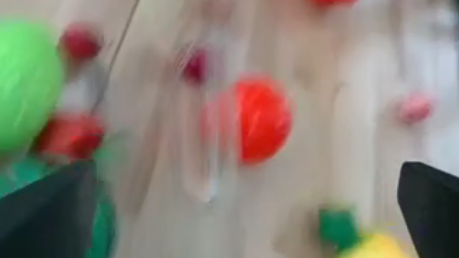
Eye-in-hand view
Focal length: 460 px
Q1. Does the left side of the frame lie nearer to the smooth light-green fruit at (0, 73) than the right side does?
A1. yes

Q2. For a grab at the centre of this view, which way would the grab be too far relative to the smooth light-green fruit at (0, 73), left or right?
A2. right

